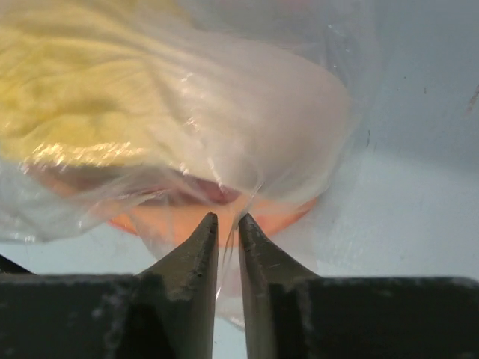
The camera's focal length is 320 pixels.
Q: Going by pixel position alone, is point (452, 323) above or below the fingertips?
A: Below
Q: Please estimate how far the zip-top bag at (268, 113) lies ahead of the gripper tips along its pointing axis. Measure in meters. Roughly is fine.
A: Approximately 0.06 meters
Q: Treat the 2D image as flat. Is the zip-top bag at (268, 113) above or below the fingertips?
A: Above
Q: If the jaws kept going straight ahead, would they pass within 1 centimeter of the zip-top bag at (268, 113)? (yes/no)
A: No
